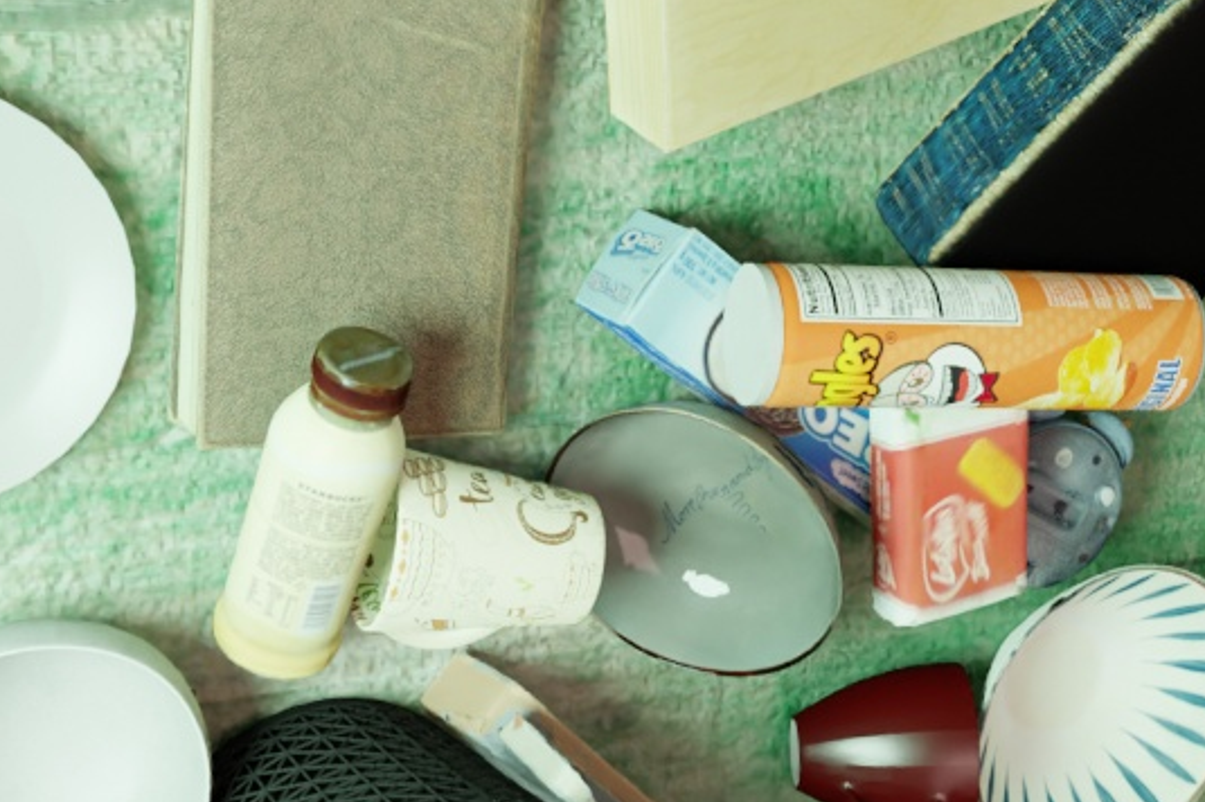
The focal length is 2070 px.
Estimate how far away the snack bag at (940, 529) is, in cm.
98.6
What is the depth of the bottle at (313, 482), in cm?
86.4
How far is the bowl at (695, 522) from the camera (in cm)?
96.3
